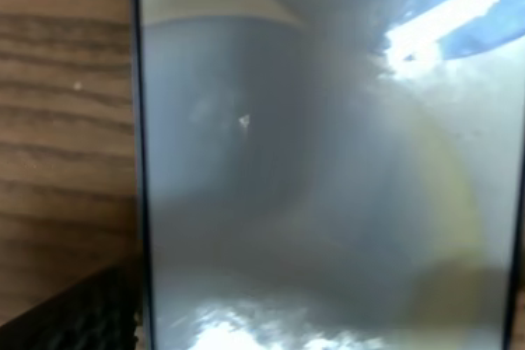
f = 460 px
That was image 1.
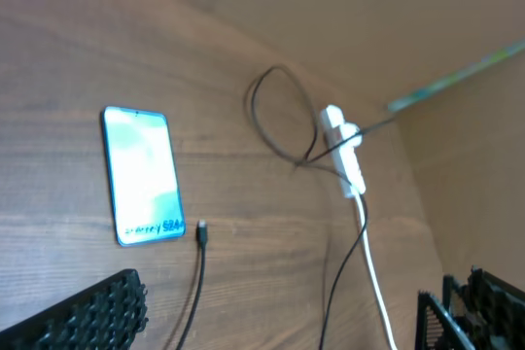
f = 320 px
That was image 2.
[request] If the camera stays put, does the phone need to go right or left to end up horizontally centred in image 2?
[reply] Right
